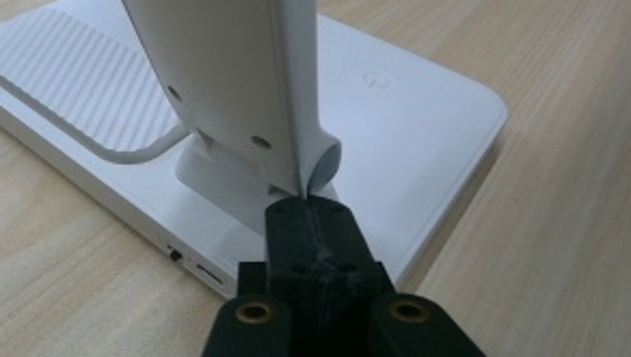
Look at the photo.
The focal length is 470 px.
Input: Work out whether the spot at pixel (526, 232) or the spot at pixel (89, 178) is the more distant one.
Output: the spot at pixel (526, 232)
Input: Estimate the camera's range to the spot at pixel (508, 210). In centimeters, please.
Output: 16.1 centimetres
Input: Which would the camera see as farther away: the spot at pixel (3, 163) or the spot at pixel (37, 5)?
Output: the spot at pixel (37, 5)
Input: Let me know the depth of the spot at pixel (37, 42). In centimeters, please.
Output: 15.8 centimetres
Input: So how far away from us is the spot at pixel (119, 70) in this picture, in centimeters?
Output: 15.3 centimetres
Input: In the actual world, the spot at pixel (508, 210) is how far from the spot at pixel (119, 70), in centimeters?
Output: 13.7 centimetres
